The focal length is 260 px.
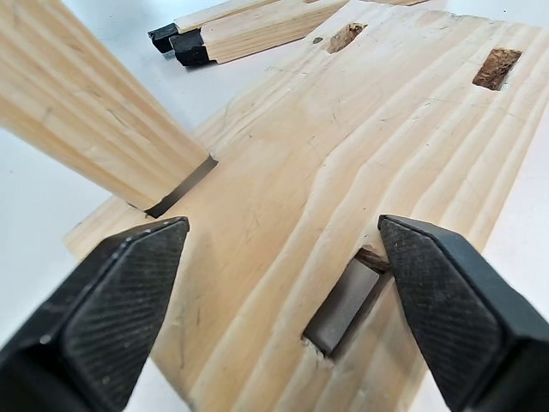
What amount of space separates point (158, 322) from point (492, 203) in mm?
122

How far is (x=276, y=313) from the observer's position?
0.087 metres

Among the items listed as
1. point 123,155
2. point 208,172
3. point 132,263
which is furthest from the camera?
point 208,172

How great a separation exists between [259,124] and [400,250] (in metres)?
0.095

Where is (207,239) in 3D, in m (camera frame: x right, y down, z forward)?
(-0.030, 0.011, 0.107)

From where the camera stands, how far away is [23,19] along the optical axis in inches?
2.61

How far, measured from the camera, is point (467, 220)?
96 millimetres

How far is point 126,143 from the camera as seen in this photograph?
96 mm

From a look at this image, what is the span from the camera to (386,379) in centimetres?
7.5

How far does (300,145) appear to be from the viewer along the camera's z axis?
0.126 m

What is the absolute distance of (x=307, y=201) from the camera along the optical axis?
4.26 inches

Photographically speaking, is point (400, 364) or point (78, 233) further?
point (78, 233)

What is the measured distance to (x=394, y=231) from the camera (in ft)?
0.288

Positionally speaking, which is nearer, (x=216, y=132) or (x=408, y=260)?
(x=408, y=260)

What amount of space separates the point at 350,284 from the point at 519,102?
0.379ft

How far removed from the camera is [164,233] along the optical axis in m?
0.082

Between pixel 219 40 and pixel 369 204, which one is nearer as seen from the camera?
pixel 369 204

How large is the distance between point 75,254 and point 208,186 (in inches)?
2.49

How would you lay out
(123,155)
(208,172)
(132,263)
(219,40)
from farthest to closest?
(219,40), (208,172), (123,155), (132,263)

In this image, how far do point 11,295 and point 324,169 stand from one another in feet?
0.569

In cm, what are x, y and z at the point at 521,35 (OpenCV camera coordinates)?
(13.3, -9.8, 13.9)

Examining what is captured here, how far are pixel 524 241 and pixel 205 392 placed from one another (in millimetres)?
135

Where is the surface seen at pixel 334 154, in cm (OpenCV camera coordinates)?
(2.4, -2.7, 11.9)
